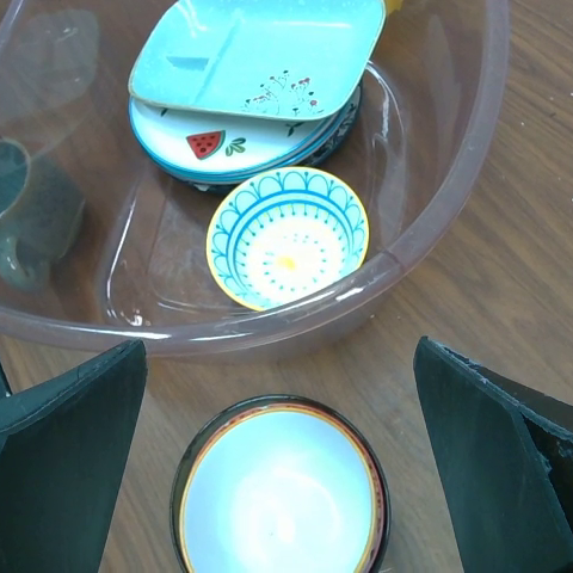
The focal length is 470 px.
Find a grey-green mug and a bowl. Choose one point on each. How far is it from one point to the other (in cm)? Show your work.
Grey-green mug: pixel (12, 209), depth: about 36.5 cm
Bowl: pixel (279, 488), depth: about 28.8 cm
Gap in the image plane: about 28.1 cm
Depth gap = 36.5 - 28.8 = 7.7 cm
Distance = sqrt(gap in the image plane^2 + depth gap^2) = sqrt(28.1^2 + 7.7^2) = 29.1 cm
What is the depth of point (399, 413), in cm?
34.3
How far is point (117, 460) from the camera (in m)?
0.125
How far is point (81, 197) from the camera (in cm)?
45.6
